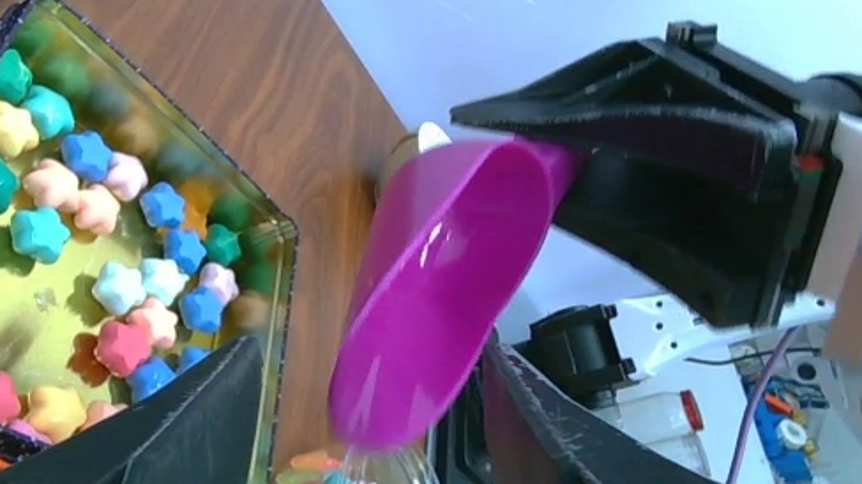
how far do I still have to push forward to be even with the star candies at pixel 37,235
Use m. About 0.100 meters
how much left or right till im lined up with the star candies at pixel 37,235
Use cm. Left by 13.6 centimeters
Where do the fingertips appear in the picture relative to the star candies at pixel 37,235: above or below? Below
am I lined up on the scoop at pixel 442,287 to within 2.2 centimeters No
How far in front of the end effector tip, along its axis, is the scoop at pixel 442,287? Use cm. About 5.6 centimeters
